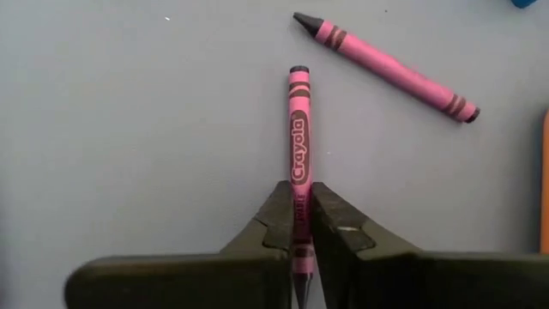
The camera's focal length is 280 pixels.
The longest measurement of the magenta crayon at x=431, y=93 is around 3 in.
